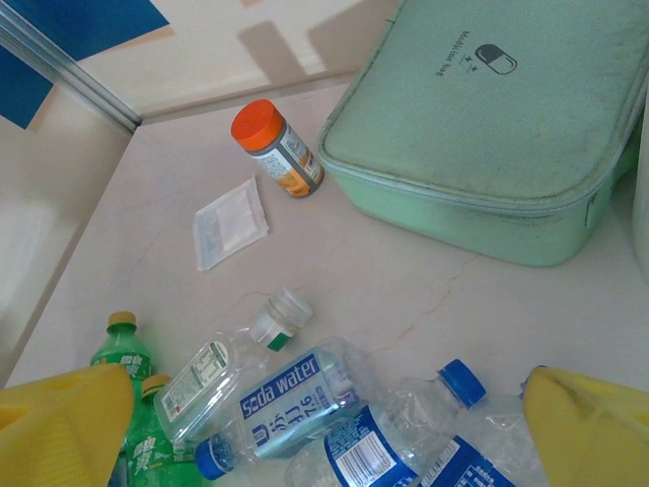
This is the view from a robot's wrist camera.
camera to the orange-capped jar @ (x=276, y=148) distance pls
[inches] ~15.5 in
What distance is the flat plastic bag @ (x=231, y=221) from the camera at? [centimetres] ~49.6 cm
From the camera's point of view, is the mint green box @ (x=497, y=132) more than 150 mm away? yes
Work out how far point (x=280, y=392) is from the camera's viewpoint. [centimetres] ~30.3 cm
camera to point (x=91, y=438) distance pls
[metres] ~0.080 m
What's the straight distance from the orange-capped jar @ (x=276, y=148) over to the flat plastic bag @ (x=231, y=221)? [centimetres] ~13.9 cm
